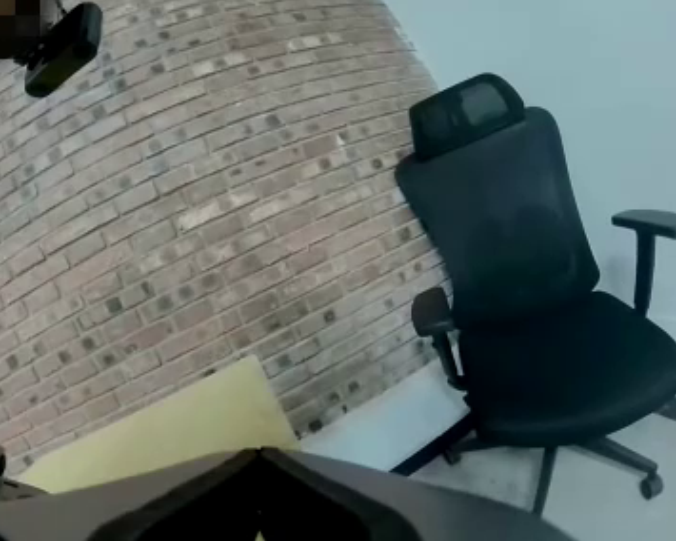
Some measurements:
Comparing how far pixel (160,151) and pixel (507,244) are from the camera, the farther is pixel (507,244).
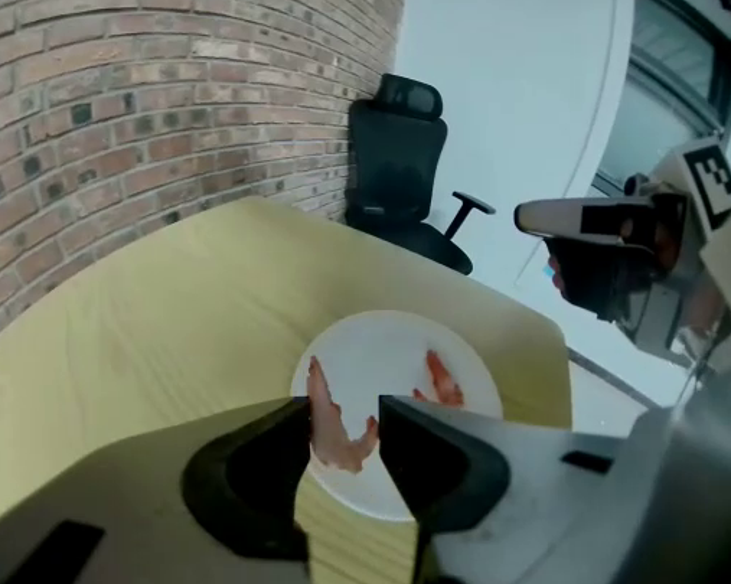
Comparing how far pixel (278,309) and pixel (310,103) are from the camera, the farther is pixel (310,103).
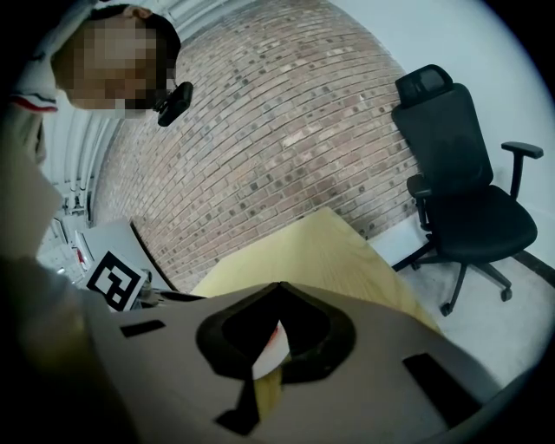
Comparing how far pixel (375,288) and pixel (240,237) are from the camera, the farther is pixel (240,237).
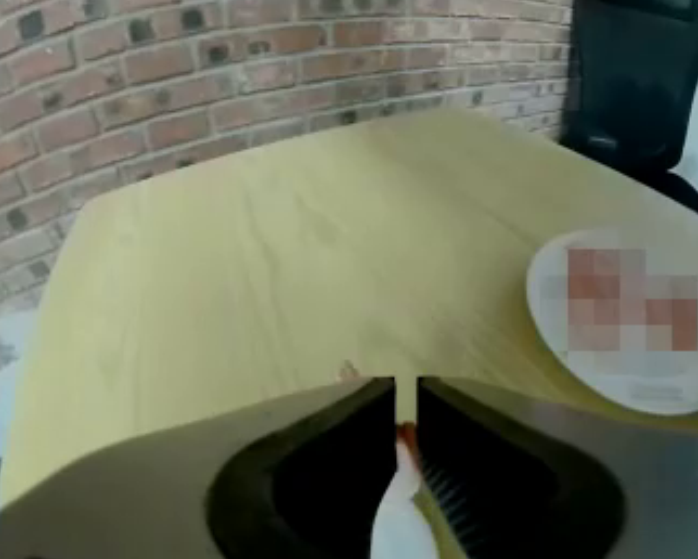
Comparing how far pixel (595,453) and pixel (135,165) are from the camera, the farther is pixel (135,165).
